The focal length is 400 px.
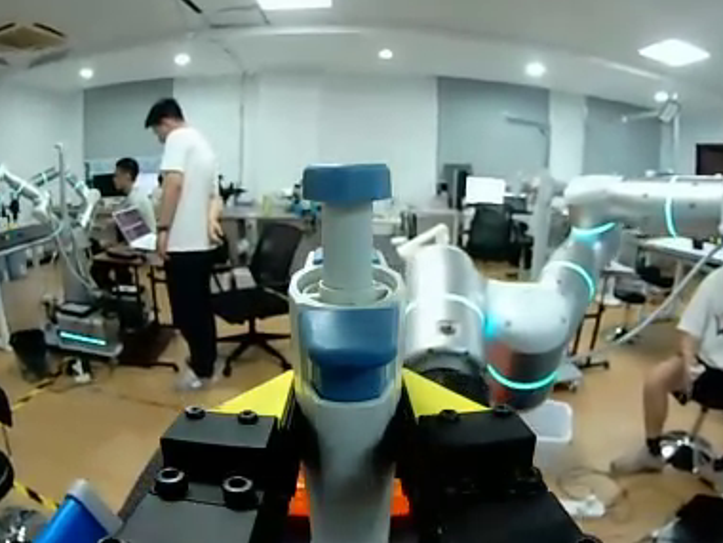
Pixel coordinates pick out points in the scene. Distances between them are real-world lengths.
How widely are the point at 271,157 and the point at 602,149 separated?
493.3cm

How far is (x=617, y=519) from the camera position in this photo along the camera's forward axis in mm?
1175

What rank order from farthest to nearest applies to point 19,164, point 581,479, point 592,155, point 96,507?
point 592,155
point 19,164
point 581,479
point 96,507

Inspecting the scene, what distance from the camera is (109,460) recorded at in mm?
1447

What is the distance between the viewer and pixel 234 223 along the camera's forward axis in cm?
400.5

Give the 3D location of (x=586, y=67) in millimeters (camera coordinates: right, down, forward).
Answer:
(2620, -2222, 3658)

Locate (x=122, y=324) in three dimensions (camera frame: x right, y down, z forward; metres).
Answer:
(-1.632, 0.412, 2.432)

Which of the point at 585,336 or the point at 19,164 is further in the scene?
the point at 19,164

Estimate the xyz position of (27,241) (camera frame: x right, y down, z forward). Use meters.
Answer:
(-2.497, -0.140, 2.269)

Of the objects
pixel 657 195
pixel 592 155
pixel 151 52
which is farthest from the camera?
pixel 592 155

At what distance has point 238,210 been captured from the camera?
4224 millimetres

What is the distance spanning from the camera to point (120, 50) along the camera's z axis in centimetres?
309.4

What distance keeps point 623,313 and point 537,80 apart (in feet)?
10.716

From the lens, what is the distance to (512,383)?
0.467m

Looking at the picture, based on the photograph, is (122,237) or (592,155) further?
(592,155)

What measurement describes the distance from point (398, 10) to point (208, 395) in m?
3.273

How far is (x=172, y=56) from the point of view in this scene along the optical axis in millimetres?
3725

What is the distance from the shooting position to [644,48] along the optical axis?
9.486 ft

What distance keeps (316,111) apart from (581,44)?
3332 millimetres

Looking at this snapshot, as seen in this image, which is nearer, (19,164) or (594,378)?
(594,378)

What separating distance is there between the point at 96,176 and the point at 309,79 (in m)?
3.294

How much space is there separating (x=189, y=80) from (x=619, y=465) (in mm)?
6087

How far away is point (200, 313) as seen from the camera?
6.819 ft
